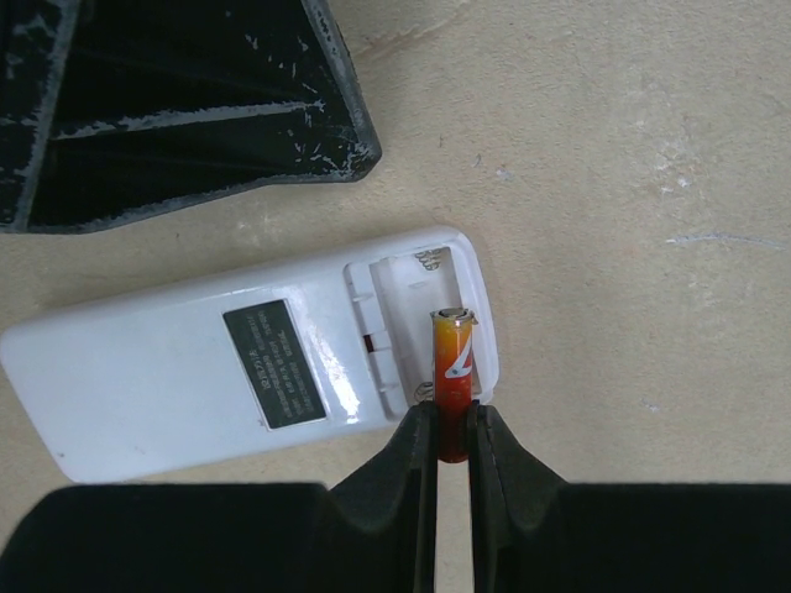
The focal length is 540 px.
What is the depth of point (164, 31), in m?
0.078
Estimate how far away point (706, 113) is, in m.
0.146
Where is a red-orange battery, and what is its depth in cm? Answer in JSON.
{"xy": [454, 320], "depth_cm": 13.4}
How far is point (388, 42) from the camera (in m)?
0.136
